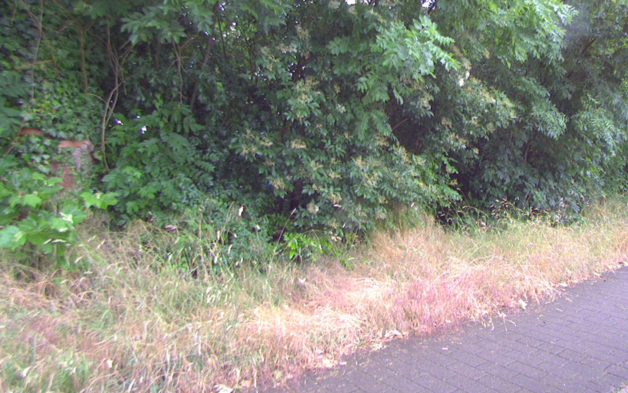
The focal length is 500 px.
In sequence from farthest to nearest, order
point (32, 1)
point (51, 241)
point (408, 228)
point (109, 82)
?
1. point (408, 228)
2. point (109, 82)
3. point (32, 1)
4. point (51, 241)

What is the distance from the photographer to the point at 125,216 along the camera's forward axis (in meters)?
4.43

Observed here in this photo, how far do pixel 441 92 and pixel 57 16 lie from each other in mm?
4096

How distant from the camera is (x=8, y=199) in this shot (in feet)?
11.8

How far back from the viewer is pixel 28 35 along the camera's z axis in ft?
13.1

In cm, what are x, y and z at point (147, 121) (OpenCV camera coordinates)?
(-139, -62, 433)

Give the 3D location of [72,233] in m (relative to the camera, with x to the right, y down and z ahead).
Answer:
(-1.72, 0.25, 3.78)

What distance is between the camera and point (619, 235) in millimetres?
6377

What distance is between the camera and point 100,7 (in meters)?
3.84

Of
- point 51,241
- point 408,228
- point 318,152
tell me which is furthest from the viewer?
point 408,228

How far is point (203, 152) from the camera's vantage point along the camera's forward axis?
493cm

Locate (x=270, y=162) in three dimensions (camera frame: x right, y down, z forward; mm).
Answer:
(-401, -315, 4773)

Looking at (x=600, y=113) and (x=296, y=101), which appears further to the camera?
(x=600, y=113)

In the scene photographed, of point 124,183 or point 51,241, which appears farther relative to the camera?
point 124,183

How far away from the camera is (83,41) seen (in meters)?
4.23

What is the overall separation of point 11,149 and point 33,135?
19 centimetres

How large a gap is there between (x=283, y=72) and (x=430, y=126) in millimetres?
2509

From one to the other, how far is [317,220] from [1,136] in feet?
8.76

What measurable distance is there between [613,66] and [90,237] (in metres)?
7.77

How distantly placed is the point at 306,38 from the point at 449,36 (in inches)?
59.2

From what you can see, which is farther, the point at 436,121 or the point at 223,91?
the point at 436,121

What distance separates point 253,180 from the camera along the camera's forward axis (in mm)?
5187

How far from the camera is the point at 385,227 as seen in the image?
5925 millimetres
